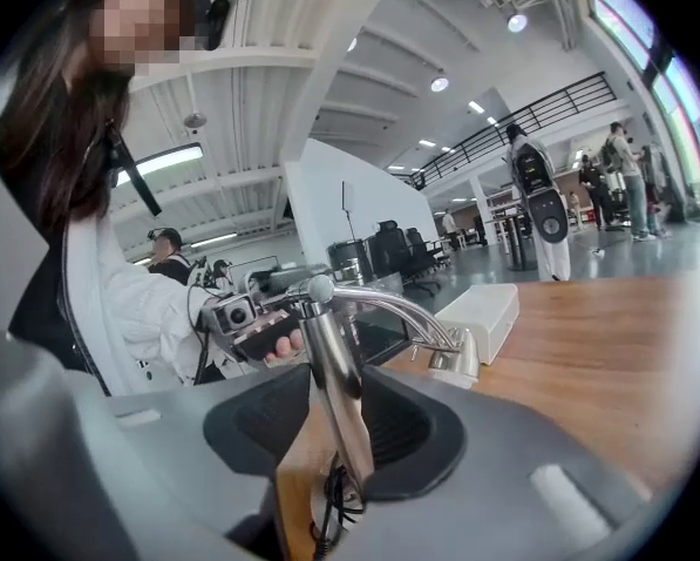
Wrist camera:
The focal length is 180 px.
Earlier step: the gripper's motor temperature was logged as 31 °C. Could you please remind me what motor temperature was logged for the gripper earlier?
The gripper's motor temperature was logged as 31 °C.
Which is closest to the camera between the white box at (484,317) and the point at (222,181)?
The white box at (484,317).
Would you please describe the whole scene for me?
This is a wide fisheye view of a large, bright indoor space with a white ceiling, a wooden table and black office chairs. A person with long dark hair and a white sleeve is close by on the left, and several other people are standing further back. An upper level with a black railing can be seen in the background.
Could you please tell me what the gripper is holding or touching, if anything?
The gripper's dark jaws are around a shiny, silver metal post.
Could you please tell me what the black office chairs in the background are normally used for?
Sitting on
